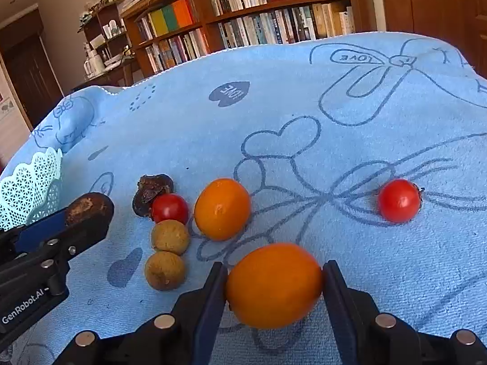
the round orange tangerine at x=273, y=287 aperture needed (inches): 1.6
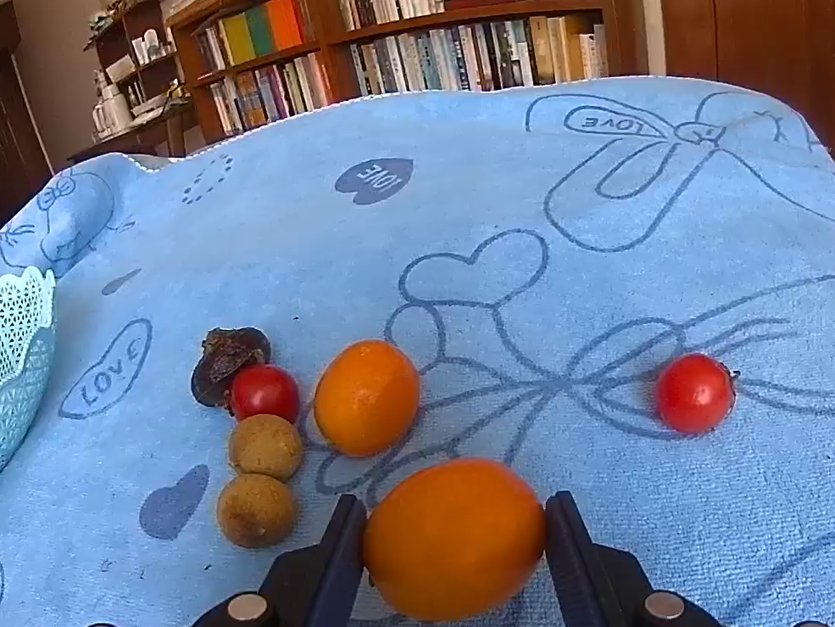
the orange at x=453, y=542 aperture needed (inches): 1.6
